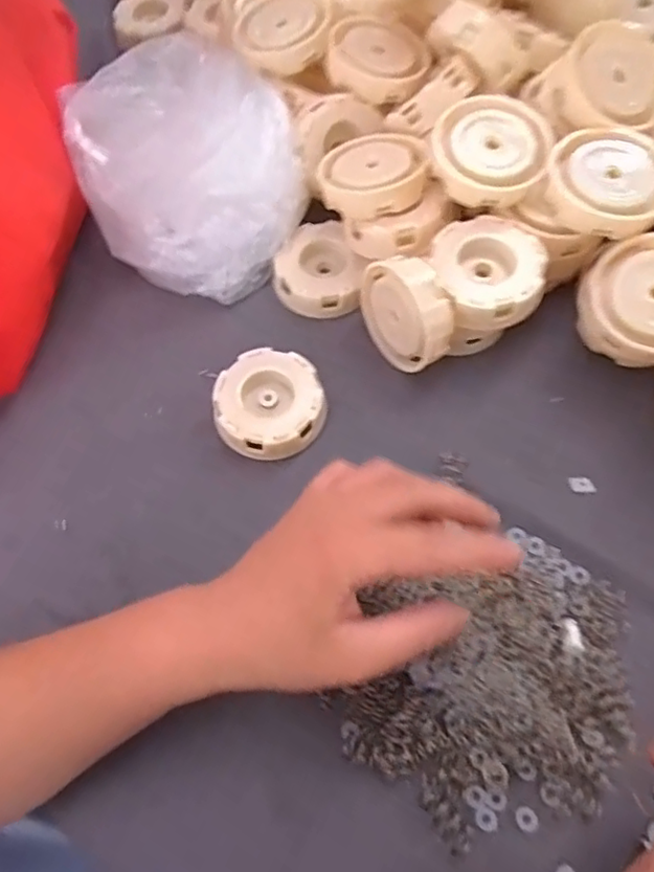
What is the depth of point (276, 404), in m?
0.369
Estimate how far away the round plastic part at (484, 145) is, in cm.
37.3
